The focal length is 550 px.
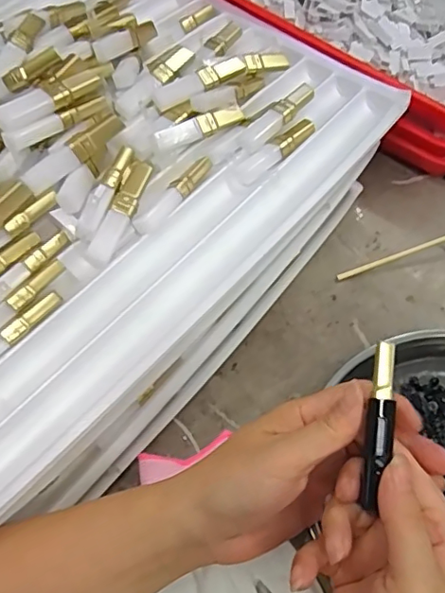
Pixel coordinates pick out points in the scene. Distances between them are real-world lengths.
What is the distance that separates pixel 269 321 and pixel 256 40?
0.761 feet

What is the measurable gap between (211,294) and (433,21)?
33.2 cm

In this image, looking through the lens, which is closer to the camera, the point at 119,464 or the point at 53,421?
the point at 53,421

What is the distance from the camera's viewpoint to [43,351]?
32.5cm

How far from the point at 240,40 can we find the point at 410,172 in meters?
0.19

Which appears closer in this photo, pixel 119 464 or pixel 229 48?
pixel 119 464

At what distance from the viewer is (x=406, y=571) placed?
0.22 metres

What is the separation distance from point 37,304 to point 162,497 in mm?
135

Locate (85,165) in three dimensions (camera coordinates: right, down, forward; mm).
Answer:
(-87, -85, 371)

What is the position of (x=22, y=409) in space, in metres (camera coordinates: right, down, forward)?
(-0.107, 0.062, 0.307)

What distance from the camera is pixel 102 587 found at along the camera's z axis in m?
0.28

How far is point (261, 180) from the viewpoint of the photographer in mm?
386

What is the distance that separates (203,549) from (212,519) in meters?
0.02

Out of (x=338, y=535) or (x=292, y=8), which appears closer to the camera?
(x=338, y=535)

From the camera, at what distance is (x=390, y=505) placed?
24.0cm

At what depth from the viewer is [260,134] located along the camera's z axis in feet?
1.29

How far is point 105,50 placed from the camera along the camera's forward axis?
0.42 meters

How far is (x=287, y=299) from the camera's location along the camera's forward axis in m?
0.43

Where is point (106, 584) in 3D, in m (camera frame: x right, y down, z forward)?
(-0.057, 0.144, 0.276)

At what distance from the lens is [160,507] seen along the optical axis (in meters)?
0.27

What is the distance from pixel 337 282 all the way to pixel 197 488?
22.7 centimetres

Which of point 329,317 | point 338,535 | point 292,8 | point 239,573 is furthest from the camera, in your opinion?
point 292,8

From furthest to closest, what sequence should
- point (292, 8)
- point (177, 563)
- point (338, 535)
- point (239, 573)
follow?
point (292, 8) → point (239, 573) → point (177, 563) → point (338, 535)
